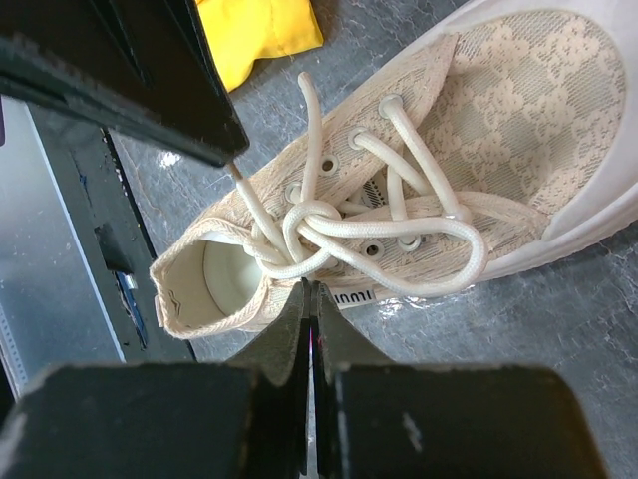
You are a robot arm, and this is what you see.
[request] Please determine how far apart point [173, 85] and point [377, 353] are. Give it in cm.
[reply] approx. 9.7 cm
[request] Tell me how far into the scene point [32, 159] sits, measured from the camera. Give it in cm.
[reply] approx. 45.2 cm
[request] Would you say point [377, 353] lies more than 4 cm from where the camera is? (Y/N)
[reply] Y
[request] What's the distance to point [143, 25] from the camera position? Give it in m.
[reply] approx. 0.111 m
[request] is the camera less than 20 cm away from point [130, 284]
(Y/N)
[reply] N
